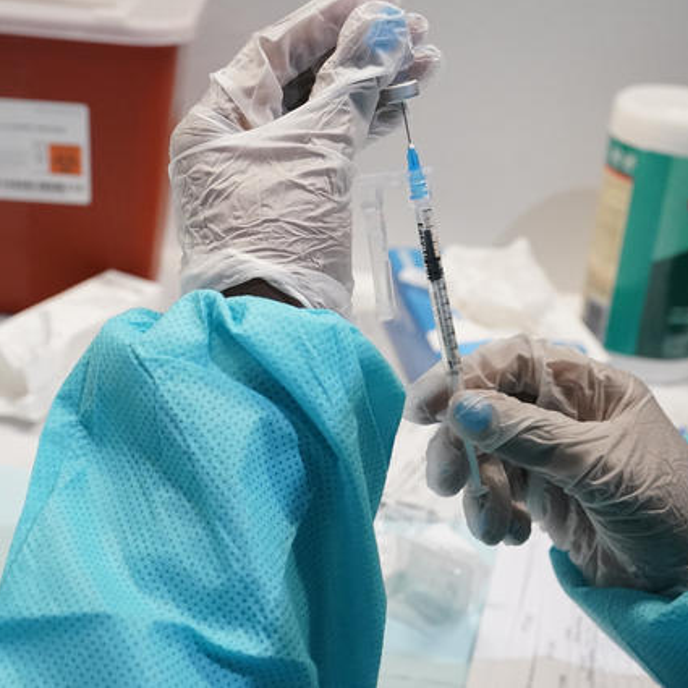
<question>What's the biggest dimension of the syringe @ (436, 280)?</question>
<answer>around 17.8 centimeters</answer>
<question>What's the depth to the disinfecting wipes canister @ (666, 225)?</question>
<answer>around 101.9 centimeters</answer>
